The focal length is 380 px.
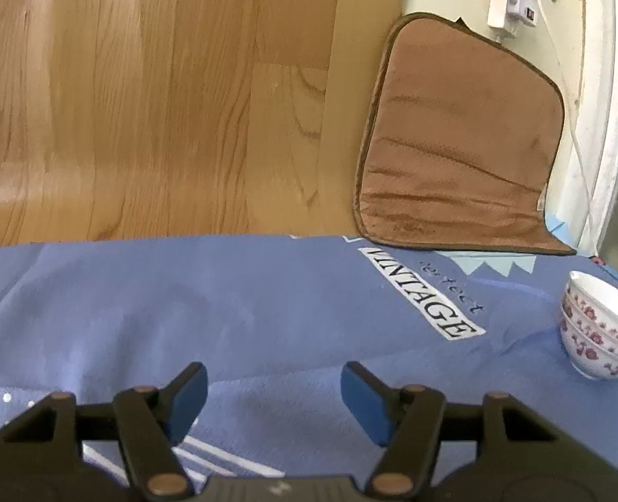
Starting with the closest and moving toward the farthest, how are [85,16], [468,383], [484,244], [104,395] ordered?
[104,395], [468,383], [85,16], [484,244]

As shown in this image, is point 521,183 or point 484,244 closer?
point 484,244

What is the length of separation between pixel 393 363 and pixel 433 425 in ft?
0.44

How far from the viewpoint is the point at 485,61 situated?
439mm

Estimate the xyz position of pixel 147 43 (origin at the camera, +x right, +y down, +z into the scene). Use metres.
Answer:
(-0.170, -0.232, 0.343)

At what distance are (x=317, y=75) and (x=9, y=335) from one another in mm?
403

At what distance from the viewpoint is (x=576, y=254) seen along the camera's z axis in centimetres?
48.3

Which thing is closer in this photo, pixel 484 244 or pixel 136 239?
pixel 136 239

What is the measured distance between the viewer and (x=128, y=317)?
227 mm

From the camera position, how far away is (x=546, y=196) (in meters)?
0.60

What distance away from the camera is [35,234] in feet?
1.12

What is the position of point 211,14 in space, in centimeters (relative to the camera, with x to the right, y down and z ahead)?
(-10.1, -26.4, 34.9)

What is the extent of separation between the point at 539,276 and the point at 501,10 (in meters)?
0.36

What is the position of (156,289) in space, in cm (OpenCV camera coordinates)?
(-11.3, 2.8, 26.5)

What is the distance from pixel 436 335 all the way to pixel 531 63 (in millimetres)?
520

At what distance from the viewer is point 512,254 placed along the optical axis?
436 millimetres

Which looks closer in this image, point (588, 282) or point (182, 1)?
point (588, 282)

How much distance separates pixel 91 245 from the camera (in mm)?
324

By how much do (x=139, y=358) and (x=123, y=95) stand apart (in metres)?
0.31

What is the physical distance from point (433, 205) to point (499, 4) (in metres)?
0.32

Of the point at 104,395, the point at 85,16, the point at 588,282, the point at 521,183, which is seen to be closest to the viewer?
the point at 104,395

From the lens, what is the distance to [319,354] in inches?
8.56

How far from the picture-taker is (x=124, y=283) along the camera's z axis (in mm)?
268
